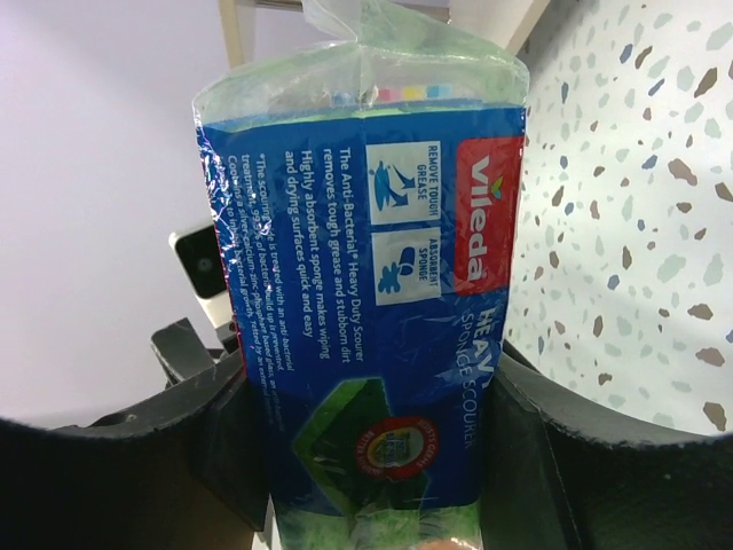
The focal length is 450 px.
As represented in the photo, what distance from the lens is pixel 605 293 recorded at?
0.404 m

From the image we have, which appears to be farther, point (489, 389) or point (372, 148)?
point (489, 389)

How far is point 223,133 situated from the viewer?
78 millimetres

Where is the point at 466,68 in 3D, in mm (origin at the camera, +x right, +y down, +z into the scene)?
(16, -37, 77)

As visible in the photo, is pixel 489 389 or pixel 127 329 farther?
pixel 127 329

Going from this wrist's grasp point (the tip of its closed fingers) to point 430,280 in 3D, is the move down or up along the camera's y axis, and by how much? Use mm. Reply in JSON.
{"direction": "up", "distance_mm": 18}

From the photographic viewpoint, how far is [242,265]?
0.281 feet

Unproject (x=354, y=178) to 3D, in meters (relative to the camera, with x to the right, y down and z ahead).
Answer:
(-0.004, -0.018, 0.079)

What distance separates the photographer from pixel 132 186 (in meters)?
0.689

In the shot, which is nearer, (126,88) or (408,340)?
(408,340)

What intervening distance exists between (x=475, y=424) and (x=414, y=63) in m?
0.077

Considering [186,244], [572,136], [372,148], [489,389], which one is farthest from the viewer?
[572,136]

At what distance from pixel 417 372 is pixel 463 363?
1.0cm

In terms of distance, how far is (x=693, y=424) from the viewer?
1.026 feet

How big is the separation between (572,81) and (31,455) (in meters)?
0.520

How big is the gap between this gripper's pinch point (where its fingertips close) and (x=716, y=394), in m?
0.277

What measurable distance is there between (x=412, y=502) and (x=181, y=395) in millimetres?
59

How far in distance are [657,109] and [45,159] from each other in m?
0.770

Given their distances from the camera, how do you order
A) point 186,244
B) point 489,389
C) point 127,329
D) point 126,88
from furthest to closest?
point 127,329 → point 126,88 → point 186,244 → point 489,389

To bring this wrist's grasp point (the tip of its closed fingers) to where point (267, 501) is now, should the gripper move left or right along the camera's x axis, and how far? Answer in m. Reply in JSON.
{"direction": "left", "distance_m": 0.026}

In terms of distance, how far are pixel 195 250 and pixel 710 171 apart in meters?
0.339

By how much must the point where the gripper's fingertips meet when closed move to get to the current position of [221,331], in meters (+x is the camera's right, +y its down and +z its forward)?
(-0.088, 0.011, 0.112)

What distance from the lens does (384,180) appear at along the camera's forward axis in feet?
0.262

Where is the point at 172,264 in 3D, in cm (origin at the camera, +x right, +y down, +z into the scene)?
(-33.4, -2.9, 73.6)

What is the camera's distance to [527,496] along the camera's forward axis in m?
0.076

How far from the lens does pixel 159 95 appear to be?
65.9cm

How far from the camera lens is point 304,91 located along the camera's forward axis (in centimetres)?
7.8
